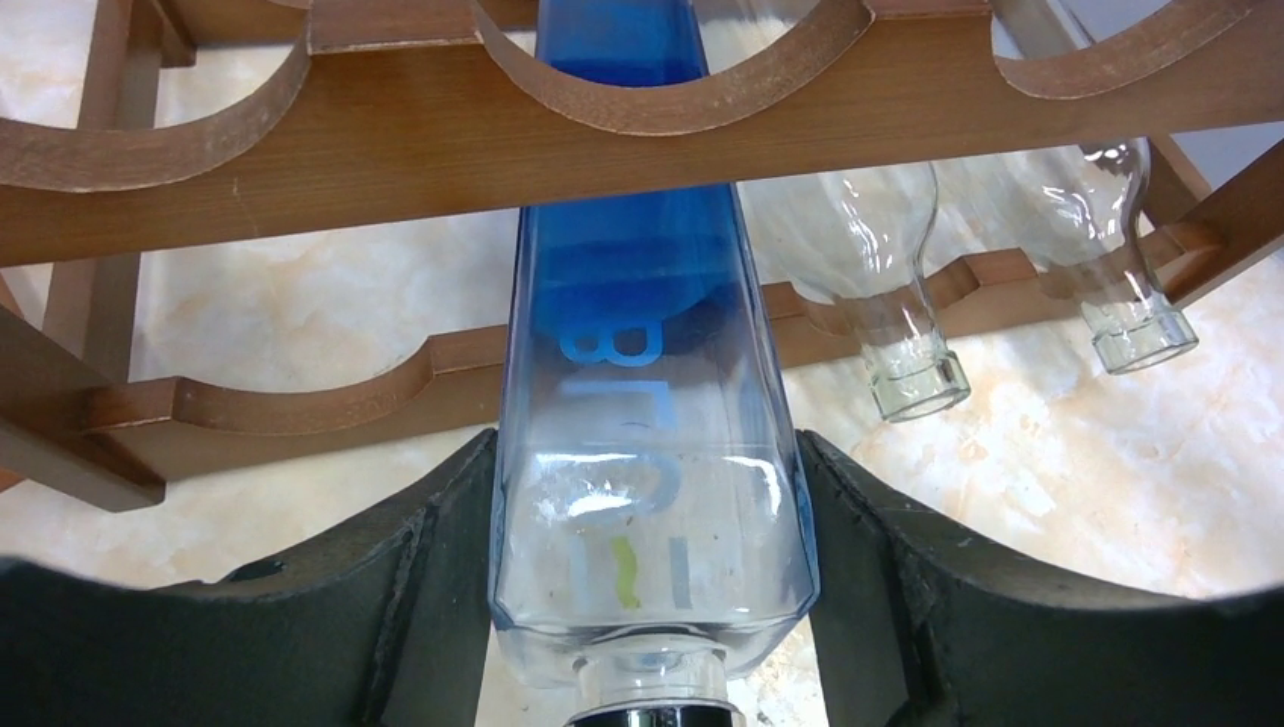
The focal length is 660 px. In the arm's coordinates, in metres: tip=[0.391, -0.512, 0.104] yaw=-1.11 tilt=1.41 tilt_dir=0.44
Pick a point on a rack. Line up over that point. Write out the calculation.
Rack: at (501, 135)
Where the gripper would land: (652, 448)
Gap right in the image ~ -0.034 m
Gap up in the image ~ 0.036 m
Image right, in the arm's axes = (cos(yaw), sin(yaw)) = (cos(-1.11), sin(-1.11)) = (0.445, -0.896)
Image up, in the arm's axes = (-sin(yaw), cos(yaw)) = (0.896, 0.445)
Move = gap right * image right + gap up * image up = -0.034 * (0.445, -0.896) + 0.036 * (0.896, 0.445) = (0.017, 0.046) m
Target = tip + move = (0.391, -0.512) + (0.017, 0.046) = (0.408, -0.466) m
Length of the move = sqrt(0.017**2 + 0.046**2) = 0.049 m
Lined up to begin with (within 0.02 m)? 0.049 >= 0.02, so no
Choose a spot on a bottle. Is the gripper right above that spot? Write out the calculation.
Bottle: at (653, 541)
Where the gripper would land: (652, 448)
Gap right in the image ~ -0.002 m
Gap up in the image ~ -0.029 m
Image right, in the arm's axes = (cos(yaw), sin(yaw)) = (cos(-1.11), sin(-1.11)) = (0.445, -0.896)
Image up, in the arm's axes = (-sin(yaw), cos(yaw)) = (0.896, 0.445)
Move = gap right * image right + gap up * image up = -0.002 * (0.445, -0.896) + (-0.029) * (0.896, 0.445) = (-0.027, -0.011) m
Target = tip + move = (0.391, -0.512) + (-0.027, -0.011) = (0.364, -0.523) m
Length of the move = sqrt((-0.027)**2 + (-0.011)**2) = 0.029 m
Lined up (within 0.02 m)? 0.029 >= 0.02, so no
